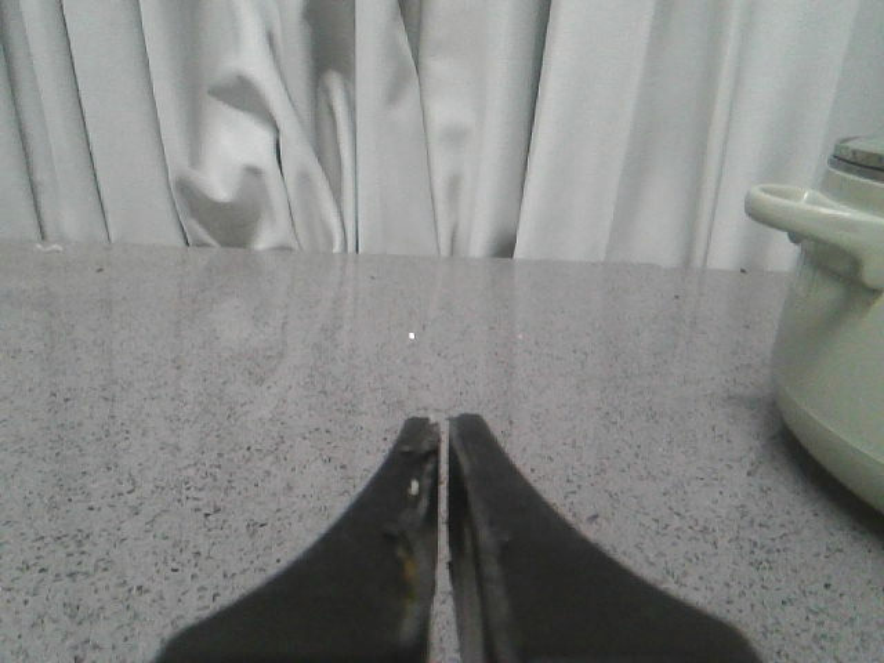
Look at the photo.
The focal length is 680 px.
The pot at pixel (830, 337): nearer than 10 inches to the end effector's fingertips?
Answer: Yep.
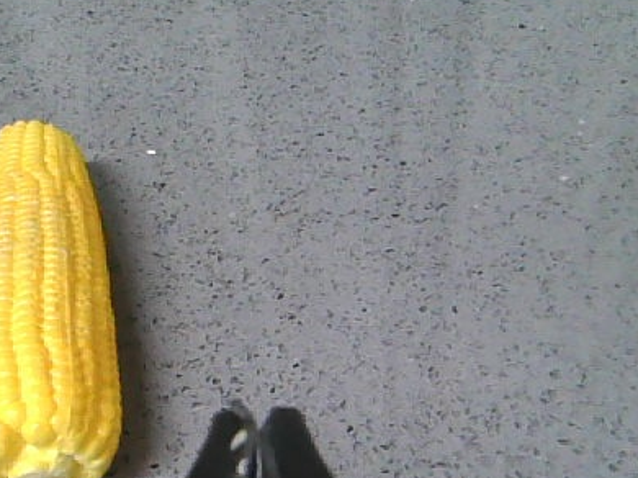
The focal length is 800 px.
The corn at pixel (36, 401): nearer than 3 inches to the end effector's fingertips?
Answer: Nope.
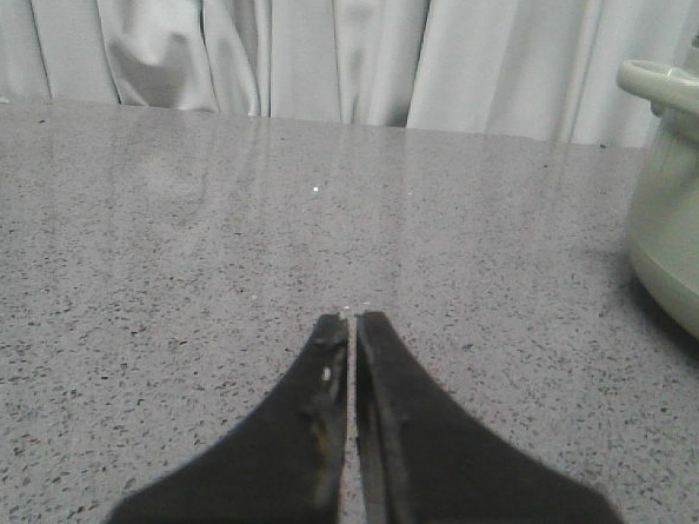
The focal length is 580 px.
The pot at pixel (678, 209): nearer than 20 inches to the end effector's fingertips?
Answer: Yep.
